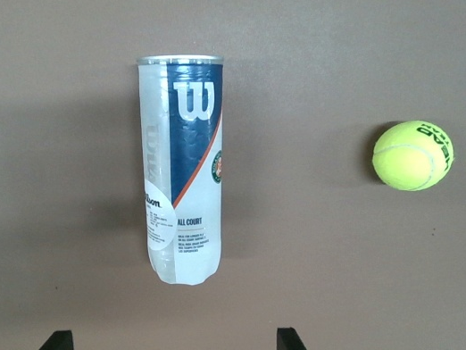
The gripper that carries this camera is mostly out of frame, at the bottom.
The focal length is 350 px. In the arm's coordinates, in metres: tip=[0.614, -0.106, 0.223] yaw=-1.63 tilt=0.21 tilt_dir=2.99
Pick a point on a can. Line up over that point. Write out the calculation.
Can: pixel (179, 86)
Where the gripper would land: (187, 219)
Gap right in the picture ≈ -0.005 m
Gap up in the picture ≈ 0.113 m
Picture right, in the arm's axes = (cos(yaw), sin(yaw)) = (cos(-1.63), sin(-1.63)) = (-0.059, -0.998)
Picture up, in the arm's axes = (-sin(yaw), cos(yaw)) = (0.998, -0.059)
Move = gap right × picture right + gap up × picture up = -0.005 × (-0.059, -0.998) + 0.113 × (0.998, -0.059) = (0.113, -0.002) m
New position = tip + move = (0.614, -0.106) + (0.113, -0.002) = (0.727, -0.108) m
Length of the move = √(0.113² + (-0.002)²) = 0.113 m
Lined up already (within 0.02 m)? 0.113 ≥ 0.02, so no
